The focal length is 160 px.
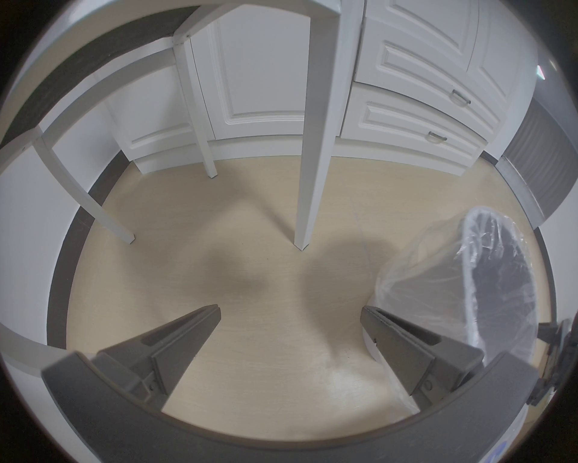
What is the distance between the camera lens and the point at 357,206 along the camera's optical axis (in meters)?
0.411

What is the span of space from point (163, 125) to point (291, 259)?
0.561m

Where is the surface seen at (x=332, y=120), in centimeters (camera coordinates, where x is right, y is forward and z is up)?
(3.9, 11.7, 9.9)

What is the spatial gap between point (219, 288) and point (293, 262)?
0.161m

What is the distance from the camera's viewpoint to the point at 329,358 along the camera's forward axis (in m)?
0.230

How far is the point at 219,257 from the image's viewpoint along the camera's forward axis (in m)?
0.327

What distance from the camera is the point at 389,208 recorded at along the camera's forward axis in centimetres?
41.1

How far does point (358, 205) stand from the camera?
1.350 ft

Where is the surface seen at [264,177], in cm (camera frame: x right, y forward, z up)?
(-7.4, 46.2, 16.8)

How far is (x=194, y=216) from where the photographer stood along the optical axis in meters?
0.385

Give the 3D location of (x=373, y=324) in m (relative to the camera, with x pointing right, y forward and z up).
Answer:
(0.049, 0.075, -0.053)

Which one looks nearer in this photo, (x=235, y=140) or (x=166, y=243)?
(x=166, y=243)

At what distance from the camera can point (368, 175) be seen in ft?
1.587

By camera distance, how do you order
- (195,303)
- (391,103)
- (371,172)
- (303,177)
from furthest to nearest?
(371,172) > (391,103) > (195,303) > (303,177)

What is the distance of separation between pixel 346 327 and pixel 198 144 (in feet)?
1.848

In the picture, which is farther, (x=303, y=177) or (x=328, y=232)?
(x=328, y=232)

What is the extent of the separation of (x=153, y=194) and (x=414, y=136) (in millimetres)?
957

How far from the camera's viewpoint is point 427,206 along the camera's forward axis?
42.2cm

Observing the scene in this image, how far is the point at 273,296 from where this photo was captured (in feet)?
0.949

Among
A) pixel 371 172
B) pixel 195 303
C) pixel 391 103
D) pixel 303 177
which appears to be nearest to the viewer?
pixel 303 177

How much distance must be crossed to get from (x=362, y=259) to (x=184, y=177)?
60.5cm

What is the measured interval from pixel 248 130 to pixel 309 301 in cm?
49.4

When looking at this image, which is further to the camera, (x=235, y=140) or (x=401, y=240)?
(x=235, y=140)
